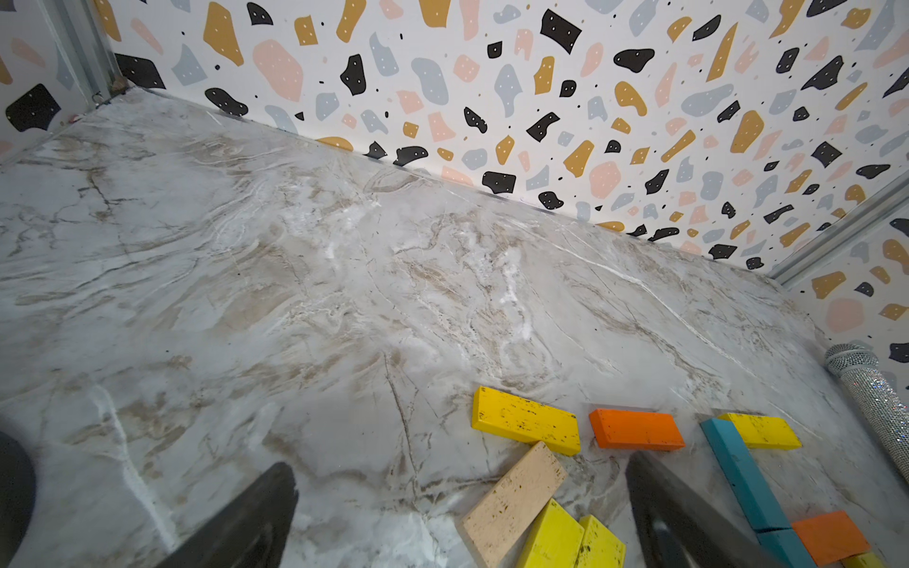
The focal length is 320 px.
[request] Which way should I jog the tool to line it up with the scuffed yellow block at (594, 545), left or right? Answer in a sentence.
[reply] Relative to the gripper, the scuffed yellow block at (594, 545) is on the right.
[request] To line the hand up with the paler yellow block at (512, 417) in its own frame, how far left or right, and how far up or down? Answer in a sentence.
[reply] It's 5.1 centimeters right and 10.9 centimeters down in the gripper's frame.
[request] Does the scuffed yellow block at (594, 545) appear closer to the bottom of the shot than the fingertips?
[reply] Yes.
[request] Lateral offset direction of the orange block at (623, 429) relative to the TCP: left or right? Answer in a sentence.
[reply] Aligning the TCP with the orange block at (623, 429) requires a shift to the right.
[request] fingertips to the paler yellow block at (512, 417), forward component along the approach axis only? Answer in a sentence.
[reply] Measured along the approach axis, the fingertips are short of the paler yellow block at (512, 417) by 12.4 centimeters.
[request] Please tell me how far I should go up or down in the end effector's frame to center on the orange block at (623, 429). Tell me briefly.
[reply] Move 13.9 centimeters down.
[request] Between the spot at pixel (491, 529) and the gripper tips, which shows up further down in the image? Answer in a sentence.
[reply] The spot at pixel (491, 529) is further down in the image.
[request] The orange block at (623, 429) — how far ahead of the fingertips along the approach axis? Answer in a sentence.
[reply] The approach depth from the fingertips to the orange block at (623, 429) is about 14.0 centimeters.
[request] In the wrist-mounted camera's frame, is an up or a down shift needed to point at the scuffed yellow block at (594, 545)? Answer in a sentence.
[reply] To point right at the scuffed yellow block at (594, 545), the image-frame shift for the gripper is down.
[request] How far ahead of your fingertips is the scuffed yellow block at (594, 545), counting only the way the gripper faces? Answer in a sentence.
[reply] The scuffed yellow block at (594, 545) lies ahead of the gripper tips, along the gripper axis, by 6.0 centimeters.
